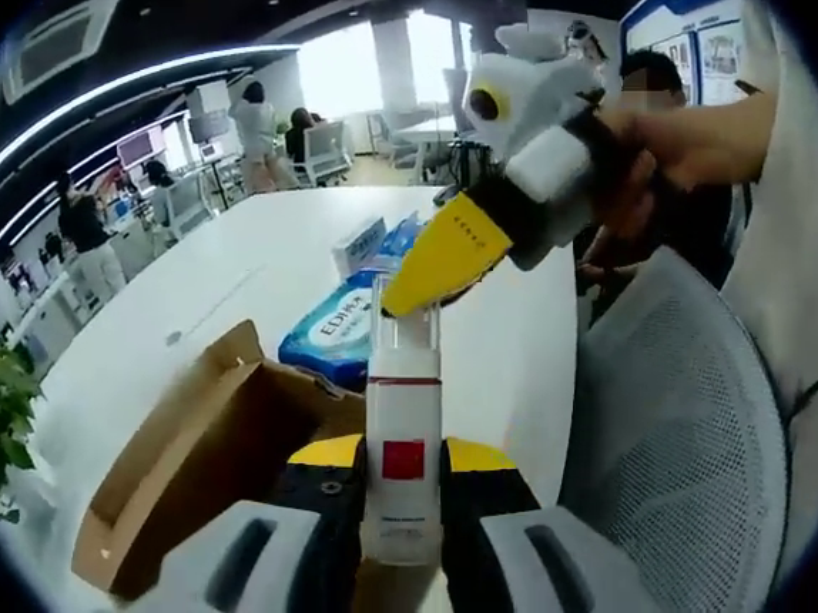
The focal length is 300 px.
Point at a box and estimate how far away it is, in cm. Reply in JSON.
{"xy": [197, 464], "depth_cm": 16.7}
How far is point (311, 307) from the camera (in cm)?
43.3
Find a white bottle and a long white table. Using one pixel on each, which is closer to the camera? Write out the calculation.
White bottle: pixel (402, 449), depth ~ 9.5 cm
Long white table: pixel (241, 278), depth ~ 53.9 cm
Comparison: 9.5 < 53.9
Closer: white bottle
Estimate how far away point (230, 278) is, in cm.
54.8
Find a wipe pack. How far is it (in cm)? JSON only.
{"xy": [337, 335], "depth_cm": 32.3}
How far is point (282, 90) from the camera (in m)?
3.923
